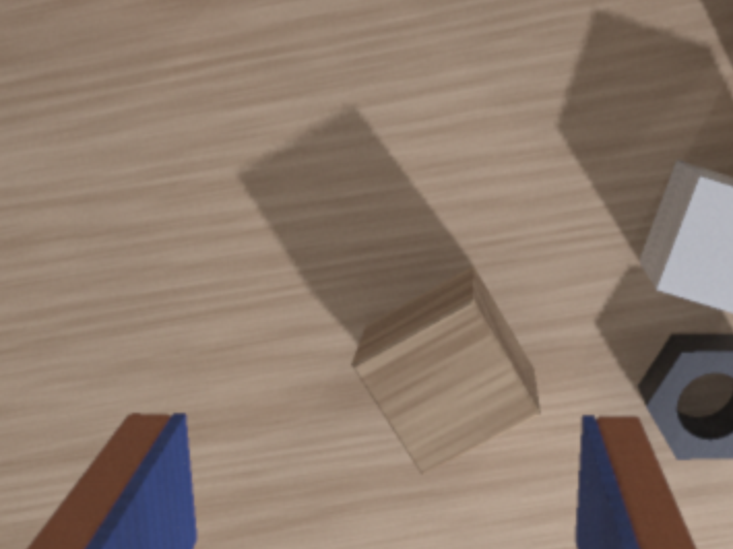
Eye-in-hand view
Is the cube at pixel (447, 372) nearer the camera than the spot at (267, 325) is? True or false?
True

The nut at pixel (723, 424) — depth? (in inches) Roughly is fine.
Around 13 inches.

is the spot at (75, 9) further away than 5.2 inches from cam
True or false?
True

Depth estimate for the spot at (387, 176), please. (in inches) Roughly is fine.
13 inches from the camera.

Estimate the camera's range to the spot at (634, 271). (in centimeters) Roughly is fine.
Depth: 33 centimeters.

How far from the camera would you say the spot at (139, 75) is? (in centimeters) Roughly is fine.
Approximately 33 centimeters.

